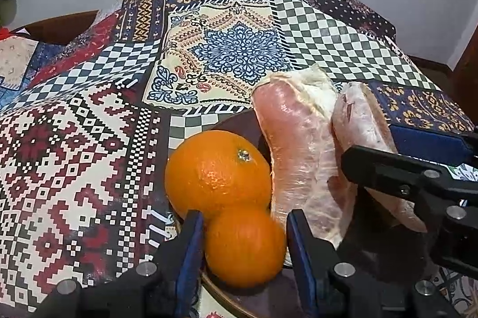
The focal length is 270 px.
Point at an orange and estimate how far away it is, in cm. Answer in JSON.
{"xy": [214, 171], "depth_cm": 13.5}
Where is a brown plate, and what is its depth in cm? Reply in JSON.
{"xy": [392, 254], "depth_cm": 15.4}
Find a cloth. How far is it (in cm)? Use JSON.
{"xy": [52, 191], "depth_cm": 14.7}
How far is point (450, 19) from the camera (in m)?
1.431
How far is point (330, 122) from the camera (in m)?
0.149
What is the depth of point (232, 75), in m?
0.307
